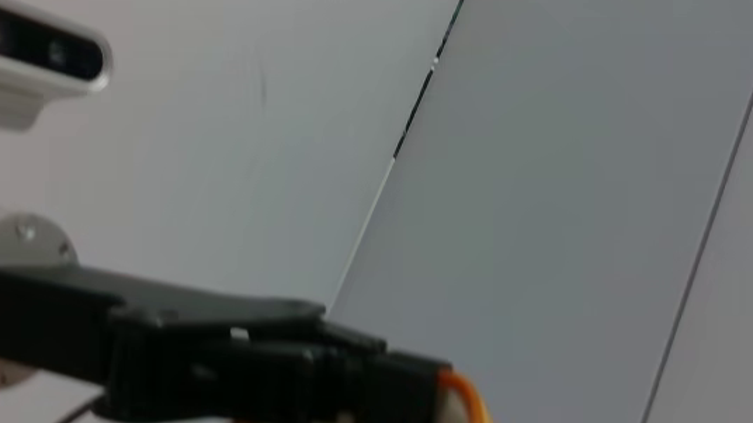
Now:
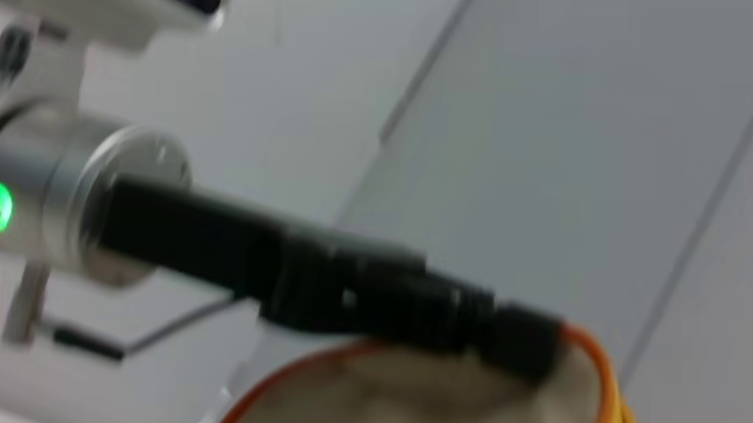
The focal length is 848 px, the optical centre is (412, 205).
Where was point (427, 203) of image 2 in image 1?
[446, 248]
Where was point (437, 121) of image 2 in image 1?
[447, 163]
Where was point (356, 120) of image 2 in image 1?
[368, 174]
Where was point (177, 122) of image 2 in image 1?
[183, 204]
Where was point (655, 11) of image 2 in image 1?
[650, 17]
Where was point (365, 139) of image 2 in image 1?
[381, 192]
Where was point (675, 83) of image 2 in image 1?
[679, 87]
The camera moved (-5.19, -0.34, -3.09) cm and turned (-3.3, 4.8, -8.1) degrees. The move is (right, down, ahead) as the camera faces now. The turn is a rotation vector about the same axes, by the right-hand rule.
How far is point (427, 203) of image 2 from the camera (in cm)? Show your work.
Match in image 1: (446, 248)
Lens distortion: small
With the camera's turn undone = (446, 248) rotated by (3.3, -4.8, 8.1) degrees = (372, 199)
Disparity in x = 372 - 427 = -55 px
Pixels from centre = 372 - 412 = -40 px
Depth = (focal length * move right - pixels from centre * move ahead) / disparity = (848 * (-5.19) - (-40) * (-3.09)) / (-55) = (-4401.12 - 123.6) / (-55) = -4524.72 / (-55) = 82.3 cm
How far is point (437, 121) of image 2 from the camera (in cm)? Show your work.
Match in image 1: (447, 163)
Lens distortion: small
With the camera's turn undone = (447, 163) rotated by (3.3, -4.8, 8.1) degrees = (385, 114)
Disparity in x = 385 - 437 = -52 px
Pixels from centre = 385 - 412 = -27 px
Depth = (focal length * move right - pixels from centre * move ahead) / disparity = (848 * (-5.19) - (-27) * (-3.09)) / (-52) = (-4401.12 - 83.43) / (-52) = -4484.55 / (-52) = 86.2 cm
